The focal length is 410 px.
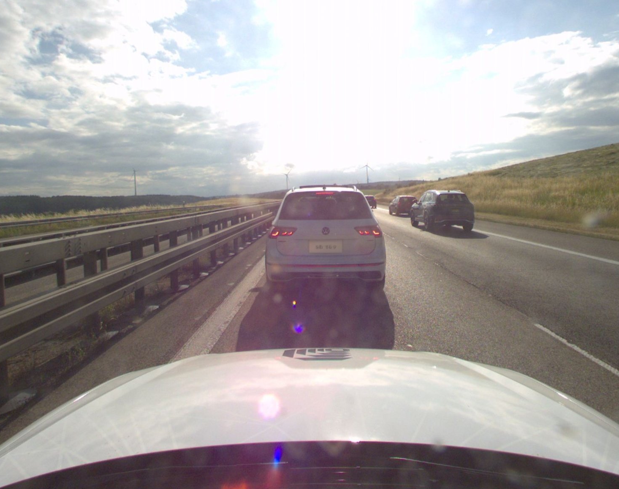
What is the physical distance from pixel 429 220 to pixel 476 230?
6.81 ft

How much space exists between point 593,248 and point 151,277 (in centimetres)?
1127

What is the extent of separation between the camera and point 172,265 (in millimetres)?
6086

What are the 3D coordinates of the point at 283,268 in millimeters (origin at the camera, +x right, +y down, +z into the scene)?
(-365, 312, 5757)

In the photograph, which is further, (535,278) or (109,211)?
(109,211)

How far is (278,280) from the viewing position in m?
5.56

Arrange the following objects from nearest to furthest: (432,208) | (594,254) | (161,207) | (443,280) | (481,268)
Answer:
1. (443,280)
2. (481,268)
3. (594,254)
4. (432,208)
5. (161,207)

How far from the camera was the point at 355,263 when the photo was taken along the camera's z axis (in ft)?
18.5

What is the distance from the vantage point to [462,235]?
15.4 meters

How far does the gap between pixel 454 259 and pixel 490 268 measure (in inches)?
49.4

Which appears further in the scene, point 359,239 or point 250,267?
point 250,267

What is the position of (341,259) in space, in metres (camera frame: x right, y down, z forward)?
(0.46, 0.19, 5.93)

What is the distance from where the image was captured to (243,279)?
297 inches

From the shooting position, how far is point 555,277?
7.34 meters

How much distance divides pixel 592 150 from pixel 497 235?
3145 inches

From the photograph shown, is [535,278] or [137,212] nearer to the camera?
[535,278]

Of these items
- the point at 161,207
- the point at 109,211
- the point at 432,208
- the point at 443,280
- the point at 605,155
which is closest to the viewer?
the point at 443,280

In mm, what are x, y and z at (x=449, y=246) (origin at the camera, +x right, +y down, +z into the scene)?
(3884, 34, 11481)

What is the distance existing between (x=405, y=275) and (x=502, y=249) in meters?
4.76

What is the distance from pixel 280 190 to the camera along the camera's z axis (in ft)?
18.4

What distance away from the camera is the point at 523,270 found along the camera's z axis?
796 cm

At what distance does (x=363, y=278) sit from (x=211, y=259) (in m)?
6.02

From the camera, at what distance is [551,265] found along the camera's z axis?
28.1 ft
